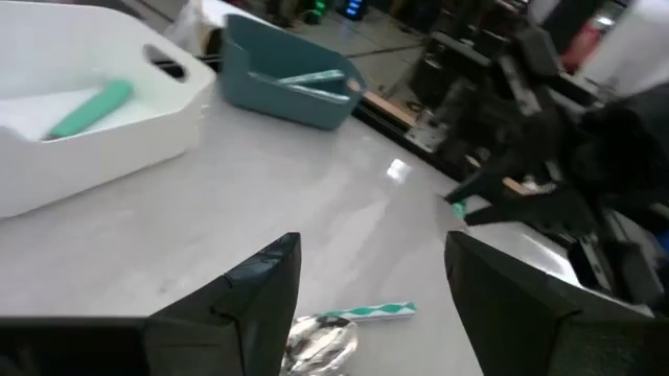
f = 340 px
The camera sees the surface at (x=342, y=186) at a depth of 41.4cm.
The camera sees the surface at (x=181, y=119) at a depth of 29.8cm.
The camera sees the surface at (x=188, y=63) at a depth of 32.3cm.
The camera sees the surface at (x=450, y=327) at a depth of 30.8cm.
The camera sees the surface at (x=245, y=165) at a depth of 36.7cm.
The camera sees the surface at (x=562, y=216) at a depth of 21.1cm.
